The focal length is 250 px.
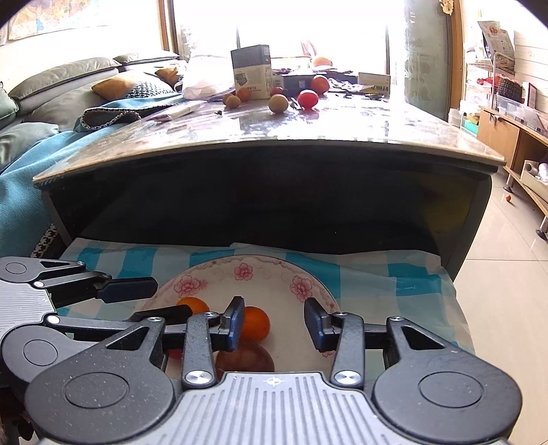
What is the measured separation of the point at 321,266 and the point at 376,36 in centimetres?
262.8

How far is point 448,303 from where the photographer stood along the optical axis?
20.7cm

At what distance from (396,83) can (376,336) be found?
2731mm

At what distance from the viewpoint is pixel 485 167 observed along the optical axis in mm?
169

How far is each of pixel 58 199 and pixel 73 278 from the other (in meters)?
0.296

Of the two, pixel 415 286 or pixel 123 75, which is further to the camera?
pixel 123 75

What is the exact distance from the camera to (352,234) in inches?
10.27

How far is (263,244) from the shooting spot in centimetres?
28.8

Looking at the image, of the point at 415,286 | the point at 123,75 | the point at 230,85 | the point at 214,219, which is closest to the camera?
the point at 415,286

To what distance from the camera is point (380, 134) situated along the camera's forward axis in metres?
0.193

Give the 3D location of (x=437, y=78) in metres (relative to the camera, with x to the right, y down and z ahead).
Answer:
(1.634, -1.641, 1.756)

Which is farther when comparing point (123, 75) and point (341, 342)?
point (123, 75)

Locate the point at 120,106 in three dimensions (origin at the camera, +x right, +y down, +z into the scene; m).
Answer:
(-0.553, -0.487, 0.691)

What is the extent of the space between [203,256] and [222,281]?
1.89 inches

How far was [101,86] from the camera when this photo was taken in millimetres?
882

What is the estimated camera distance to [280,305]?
227 mm

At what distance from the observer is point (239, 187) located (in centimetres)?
24.2

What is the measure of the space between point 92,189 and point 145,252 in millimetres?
116

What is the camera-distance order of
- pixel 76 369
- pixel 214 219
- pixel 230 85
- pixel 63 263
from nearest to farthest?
1. pixel 76 369
2. pixel 63 263
3. pixel 214 219
4. pixel 230 85

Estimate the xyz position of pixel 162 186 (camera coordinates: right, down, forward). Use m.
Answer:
(-0.122, -0.061, 0.255)

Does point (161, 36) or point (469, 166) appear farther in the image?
point (161, 36)

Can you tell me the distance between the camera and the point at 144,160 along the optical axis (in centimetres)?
22.8

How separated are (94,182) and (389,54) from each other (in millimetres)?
2612
